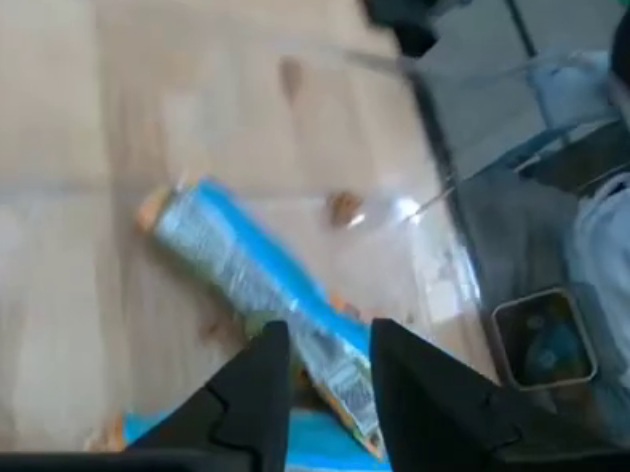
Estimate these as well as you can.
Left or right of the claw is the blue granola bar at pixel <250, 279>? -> left
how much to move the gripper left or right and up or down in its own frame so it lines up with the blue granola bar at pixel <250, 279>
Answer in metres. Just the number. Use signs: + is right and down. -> (-0.021, 0.021)
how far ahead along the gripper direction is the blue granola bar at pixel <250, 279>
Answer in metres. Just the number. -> 0.076
